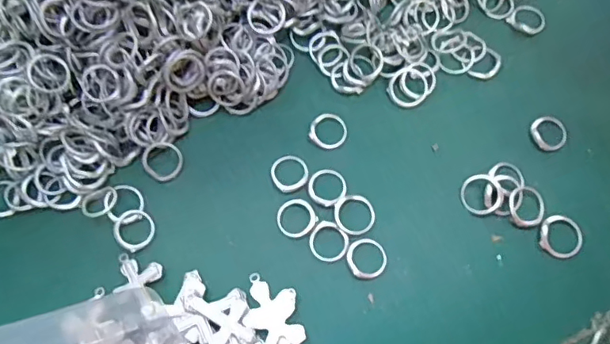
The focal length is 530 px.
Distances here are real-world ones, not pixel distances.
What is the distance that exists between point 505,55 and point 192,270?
223 millimetres

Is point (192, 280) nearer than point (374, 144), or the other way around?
point (192, 280)

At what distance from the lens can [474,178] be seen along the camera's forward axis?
0.973 feet

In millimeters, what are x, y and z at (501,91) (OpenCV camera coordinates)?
(117, -48, 317)

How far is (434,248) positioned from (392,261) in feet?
0.08

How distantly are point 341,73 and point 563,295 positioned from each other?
17.3 centimetres

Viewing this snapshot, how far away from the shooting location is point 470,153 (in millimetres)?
304

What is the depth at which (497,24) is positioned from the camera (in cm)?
33.2

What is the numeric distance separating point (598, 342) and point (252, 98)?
0.737ft

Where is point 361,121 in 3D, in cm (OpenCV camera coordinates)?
(3.3, -2.9, 31.2)

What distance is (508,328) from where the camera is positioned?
0.898 feet

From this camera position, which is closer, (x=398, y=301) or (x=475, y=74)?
(x=398, y=301)

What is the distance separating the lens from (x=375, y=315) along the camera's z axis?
0.908 feet

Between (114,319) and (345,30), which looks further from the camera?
(345,30)

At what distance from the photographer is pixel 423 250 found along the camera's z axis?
0.943 ft

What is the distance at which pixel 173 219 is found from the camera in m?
0.29

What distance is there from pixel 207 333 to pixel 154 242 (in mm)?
58

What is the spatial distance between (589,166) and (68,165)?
29.0 centimetres

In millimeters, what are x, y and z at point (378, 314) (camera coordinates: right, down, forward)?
(38, 74, 277)

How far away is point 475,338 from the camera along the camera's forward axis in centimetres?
27.3

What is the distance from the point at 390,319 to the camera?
0.28 metres
